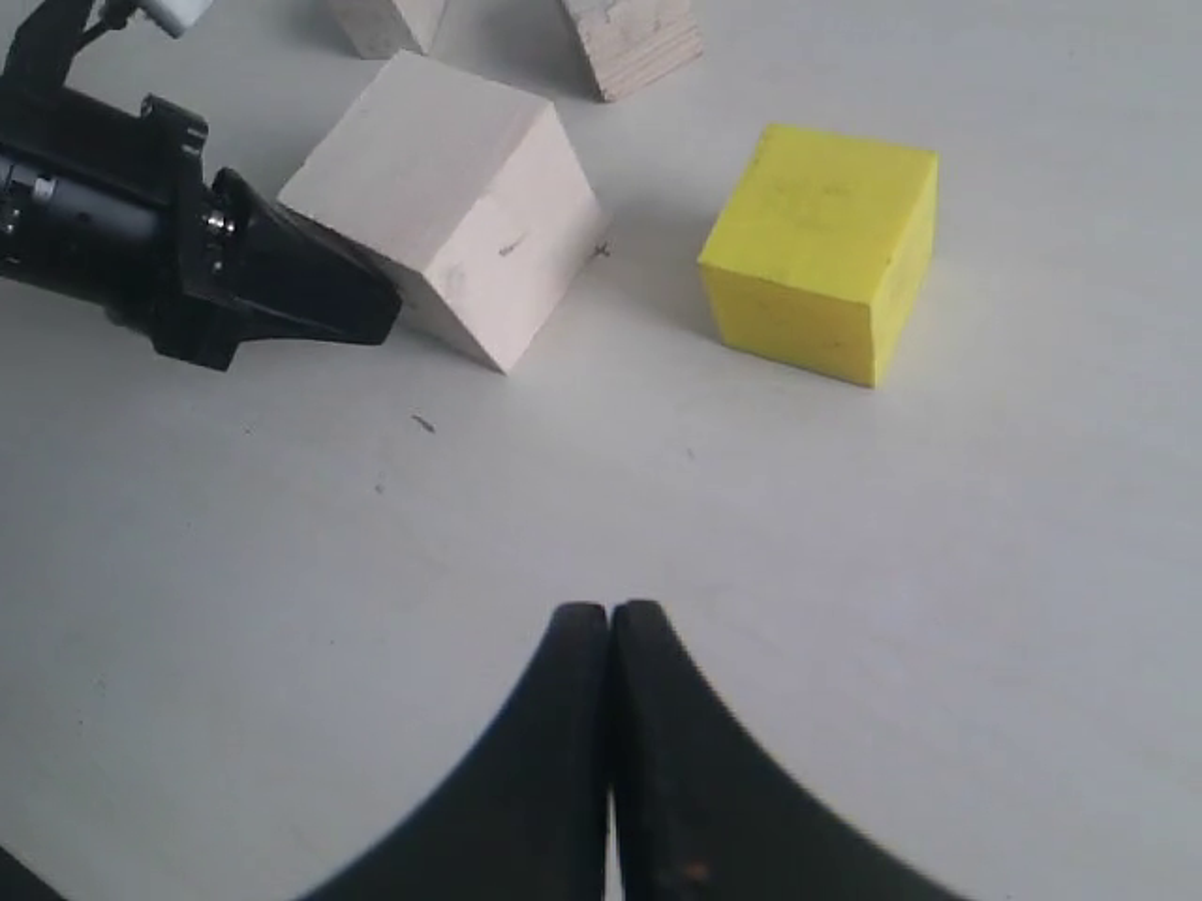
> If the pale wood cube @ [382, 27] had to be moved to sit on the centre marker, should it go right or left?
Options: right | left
right
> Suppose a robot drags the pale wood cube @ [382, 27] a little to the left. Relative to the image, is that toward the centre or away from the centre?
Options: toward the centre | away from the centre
away from the centre
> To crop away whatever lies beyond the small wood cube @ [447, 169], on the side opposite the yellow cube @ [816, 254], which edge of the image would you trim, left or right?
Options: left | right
left
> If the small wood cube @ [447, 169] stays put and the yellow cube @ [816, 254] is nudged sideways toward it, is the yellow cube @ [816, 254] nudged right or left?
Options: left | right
left
